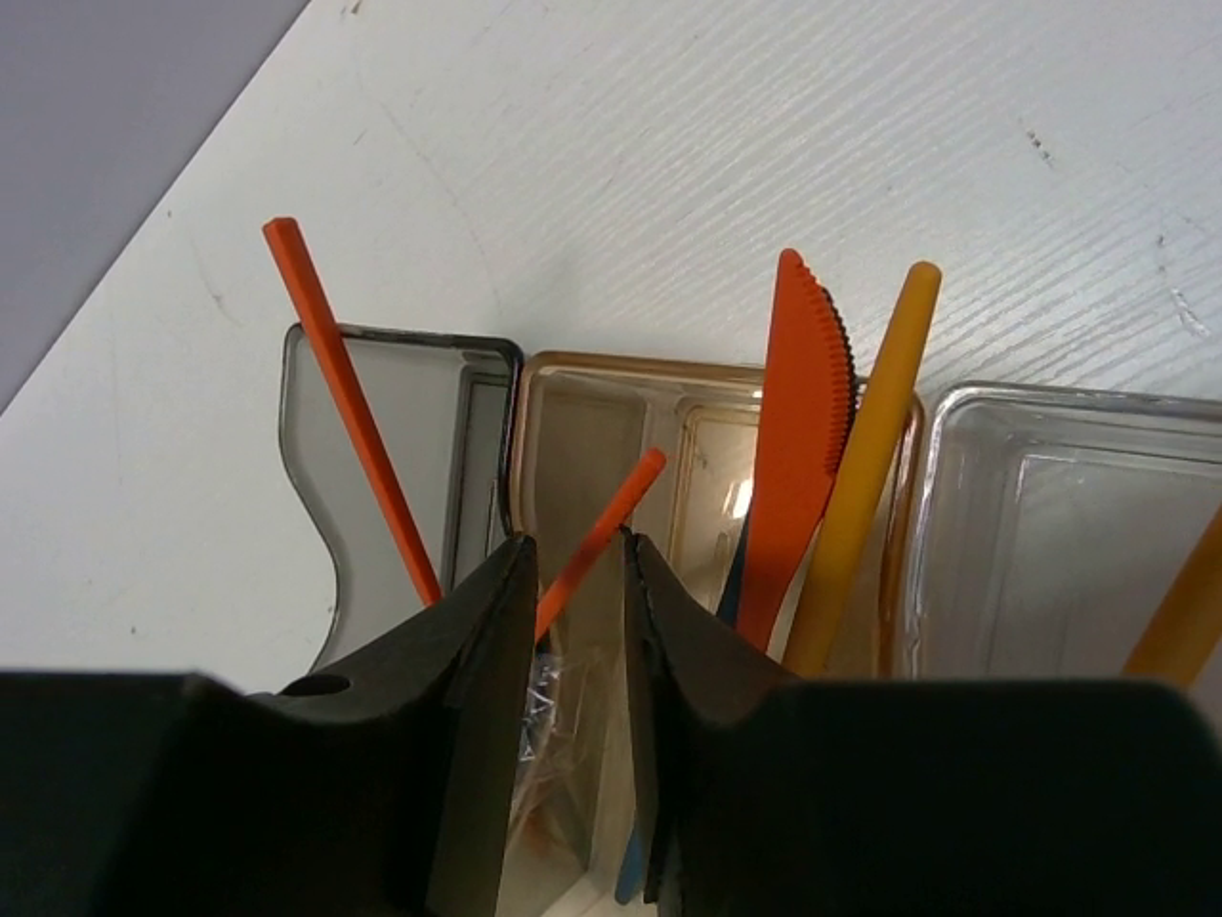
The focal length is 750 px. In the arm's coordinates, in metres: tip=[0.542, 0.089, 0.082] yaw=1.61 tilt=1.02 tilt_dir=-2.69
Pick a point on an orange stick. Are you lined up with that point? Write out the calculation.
Orange stick: pixel (281, 234)
Spot straight below the gripper: (721, 534)
Offset right in the image ≈ -0.066 m
Offset up in the image ≈ 0.070 m
Image right, in the arm's axes = (cos(yaw), sin(yaw)) = (cos(1.61), sin(1.61)) = (-0.039, 0.999)
Image up, in the arm's axes = (-sin(yaw), cos(yaw)) = (-0.999, -0.039)
Move = offset right × image right + offset up × image up = -0.066 × (-0.039, 0.999) + 0.070 × (-0.999, -0.039) = (-0.067, -0.069) m
New position = tip + move = (0.542, 0.089) + (-0.067, -0.069) = (0.475, 0.020) m
Length of the move = √((-0.067)² + (-0.069)²) = 0.096 m
Lined up (within 0.02 m)? 0.096 ≥ 0.02, so no
